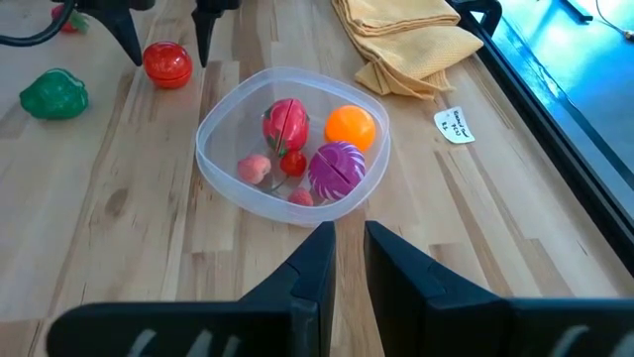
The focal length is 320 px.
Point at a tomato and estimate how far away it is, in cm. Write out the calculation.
Position in the image: (293, 160)
Edges: (293, 151), (293, 176)
Apparent size = 176 - 151 = 25 px
Actual size ~ 2.5 cm
Distance from the camera = focal length * actual size / apparent size = 320 * 2.5 / 25 = 32.0 cm
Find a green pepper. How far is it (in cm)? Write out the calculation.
Position in the image: (53, 98)
Edges: (34, 116), (78, 79)
Apparent size = sqrt((78 - 34)**2 + (116 - 79)**2) = 57 px
Actual size ~ 5.9 cm
Distance from the camera = focal length * actual size / apparent size = 320 * 5.9 / 57 = 33.1 cm
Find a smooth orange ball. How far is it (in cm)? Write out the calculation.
Position in the image: (351, 128)
Edges: (327, 120), (374, 133)
Apparent size = sqrt((374 - 327)**2 + (133 - 120)**2) = 49 px
Actual size ~ 5.1 cm
Distance from the camera = focal length * actual size / apparent size = 320 * 5.1 / 49 = 33.3 cm
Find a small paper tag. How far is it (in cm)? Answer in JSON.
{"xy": [450, 120], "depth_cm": 41.0}
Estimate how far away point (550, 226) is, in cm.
32.8
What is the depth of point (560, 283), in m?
0.292
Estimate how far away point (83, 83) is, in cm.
40.0
